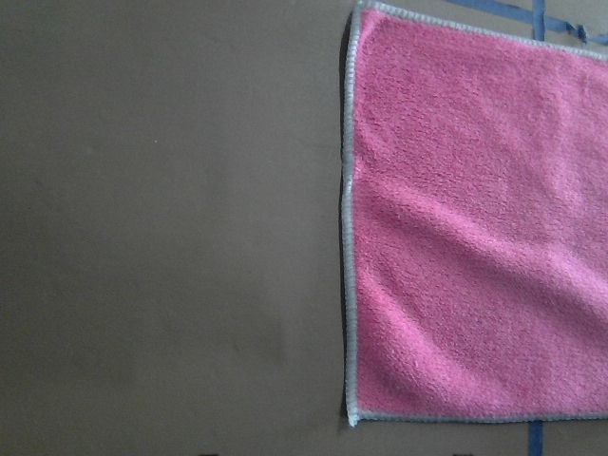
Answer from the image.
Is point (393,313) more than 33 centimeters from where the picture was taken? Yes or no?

no

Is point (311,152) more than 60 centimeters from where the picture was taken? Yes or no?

no

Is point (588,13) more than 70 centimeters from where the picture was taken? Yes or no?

no

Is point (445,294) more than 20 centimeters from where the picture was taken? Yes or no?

yes

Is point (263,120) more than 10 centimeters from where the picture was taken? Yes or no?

yes

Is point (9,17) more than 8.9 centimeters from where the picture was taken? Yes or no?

yes

